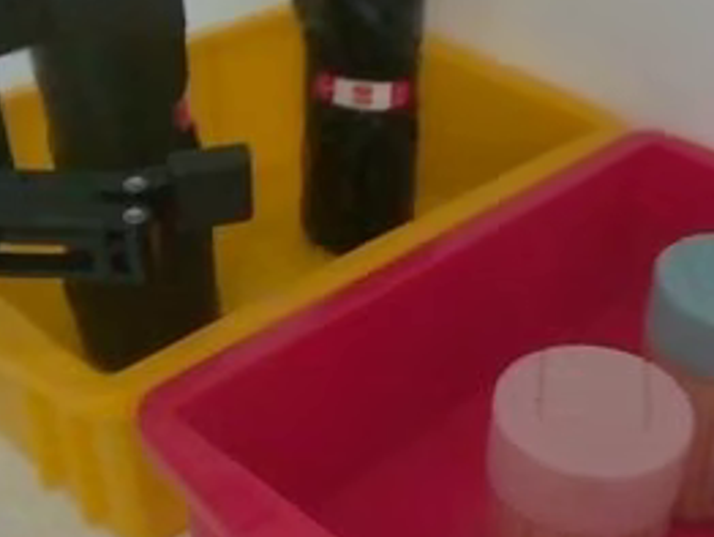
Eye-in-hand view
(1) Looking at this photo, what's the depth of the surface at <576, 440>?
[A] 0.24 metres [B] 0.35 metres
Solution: A
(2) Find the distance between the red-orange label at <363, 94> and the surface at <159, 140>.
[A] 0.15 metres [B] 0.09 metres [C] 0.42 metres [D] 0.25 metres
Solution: B
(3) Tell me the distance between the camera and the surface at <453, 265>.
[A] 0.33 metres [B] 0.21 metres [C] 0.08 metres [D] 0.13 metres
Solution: A
